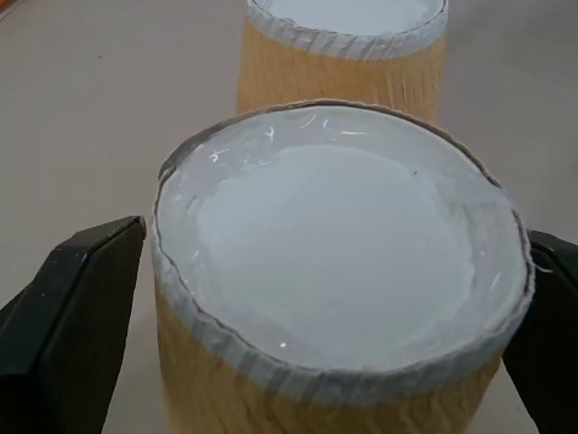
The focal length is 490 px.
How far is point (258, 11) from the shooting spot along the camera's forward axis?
111mm

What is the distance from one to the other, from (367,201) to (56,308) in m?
0.047

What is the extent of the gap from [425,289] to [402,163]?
0.021 m

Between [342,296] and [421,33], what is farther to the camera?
[421,33]

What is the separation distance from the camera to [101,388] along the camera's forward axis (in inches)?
2.91

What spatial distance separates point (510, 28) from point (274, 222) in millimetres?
270

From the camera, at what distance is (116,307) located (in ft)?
0.267

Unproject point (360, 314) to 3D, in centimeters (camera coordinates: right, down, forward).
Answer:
(0.9, 1.3, 6.5)

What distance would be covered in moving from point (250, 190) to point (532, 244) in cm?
4.7

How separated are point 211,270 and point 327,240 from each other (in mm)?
18

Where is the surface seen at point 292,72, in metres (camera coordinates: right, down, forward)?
(0.001, -0.033, 0.110)

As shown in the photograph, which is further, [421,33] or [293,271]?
[421,33]

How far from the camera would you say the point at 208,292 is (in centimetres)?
6.1

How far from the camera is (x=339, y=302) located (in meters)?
0.066

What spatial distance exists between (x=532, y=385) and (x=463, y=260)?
2.8 cm

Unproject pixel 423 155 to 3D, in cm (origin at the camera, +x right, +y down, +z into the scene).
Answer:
(2.2, -1.0, 7.9)

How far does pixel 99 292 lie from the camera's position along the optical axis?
7.3cm

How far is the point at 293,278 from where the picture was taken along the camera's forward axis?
0.067m

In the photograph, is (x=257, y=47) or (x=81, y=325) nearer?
(x=81, y=325)

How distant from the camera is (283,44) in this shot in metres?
0.108

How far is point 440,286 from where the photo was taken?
6.8 centimetres
